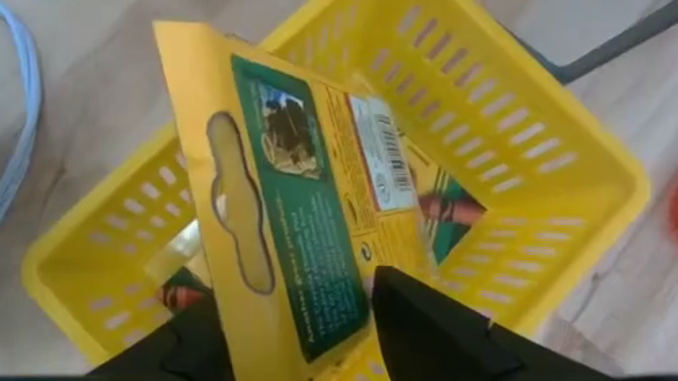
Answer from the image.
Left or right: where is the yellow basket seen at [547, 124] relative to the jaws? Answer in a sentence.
It's right for the yellow basket seen at [547, 124].
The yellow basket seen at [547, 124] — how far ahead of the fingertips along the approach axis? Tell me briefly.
Around 4.3 centimetres forward.
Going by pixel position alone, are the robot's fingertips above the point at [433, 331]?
Yes.
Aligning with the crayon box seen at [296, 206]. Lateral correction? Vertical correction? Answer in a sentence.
Move 0.6 centimetres left and 2.6 centimetres up to align with the crayon box seen at [296, 206].
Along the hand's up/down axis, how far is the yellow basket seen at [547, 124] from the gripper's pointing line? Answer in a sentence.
The yellow basket seen at [547, 124] is 3.4 centimetres up.
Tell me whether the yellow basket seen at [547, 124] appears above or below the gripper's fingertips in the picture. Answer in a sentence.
The yellow basket seen at [547, 124] appears above the gripper's fingertips in the picture.
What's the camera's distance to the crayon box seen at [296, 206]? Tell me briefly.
Looks like 8.8 centimetres.
